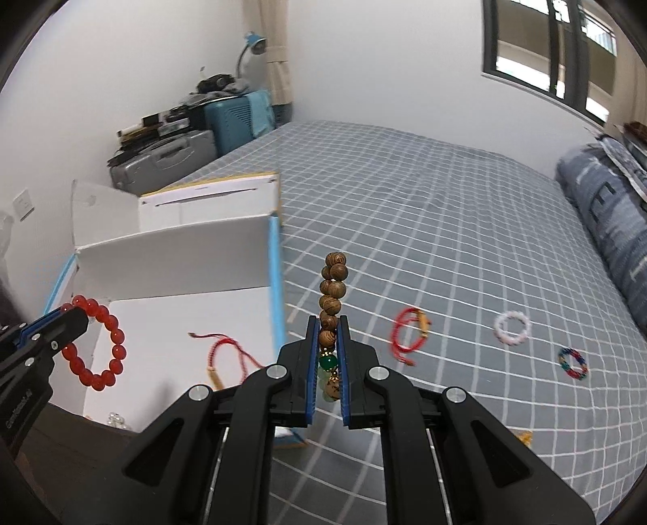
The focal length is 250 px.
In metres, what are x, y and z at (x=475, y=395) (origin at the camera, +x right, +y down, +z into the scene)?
(0.169, 0.155, 0.223)

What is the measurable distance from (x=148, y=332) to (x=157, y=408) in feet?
0.39

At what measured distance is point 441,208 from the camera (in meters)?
0.59

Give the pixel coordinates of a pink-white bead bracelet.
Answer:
(512, 328)

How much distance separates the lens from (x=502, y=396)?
217 mm

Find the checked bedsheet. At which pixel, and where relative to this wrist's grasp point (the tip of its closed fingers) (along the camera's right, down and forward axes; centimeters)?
[445,226], offset (26.2, -11.9, 39.5)

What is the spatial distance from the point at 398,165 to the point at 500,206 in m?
0.38

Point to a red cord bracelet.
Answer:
(226, 349)

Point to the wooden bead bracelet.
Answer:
(333,299)

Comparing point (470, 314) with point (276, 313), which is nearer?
point (276, 313)

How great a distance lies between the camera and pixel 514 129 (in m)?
0.76

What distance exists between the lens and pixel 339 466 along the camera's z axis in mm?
179

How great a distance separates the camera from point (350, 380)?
72 mm

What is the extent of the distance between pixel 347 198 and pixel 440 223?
236mm

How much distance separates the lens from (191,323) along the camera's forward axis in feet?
0.98

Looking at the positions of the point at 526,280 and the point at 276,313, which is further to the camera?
the point at 526,280

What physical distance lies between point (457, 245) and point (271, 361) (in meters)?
0.41

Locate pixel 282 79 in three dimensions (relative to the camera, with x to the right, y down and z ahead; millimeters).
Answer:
(-243, -929, 995)

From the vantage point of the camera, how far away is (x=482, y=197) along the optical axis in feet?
2.19

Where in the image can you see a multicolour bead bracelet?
[572,363]

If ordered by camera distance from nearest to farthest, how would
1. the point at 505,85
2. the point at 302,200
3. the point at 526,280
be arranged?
the point at 526,280 → the point at 302,200 → the point at 505,85

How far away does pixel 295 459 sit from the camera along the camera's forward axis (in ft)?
0.60
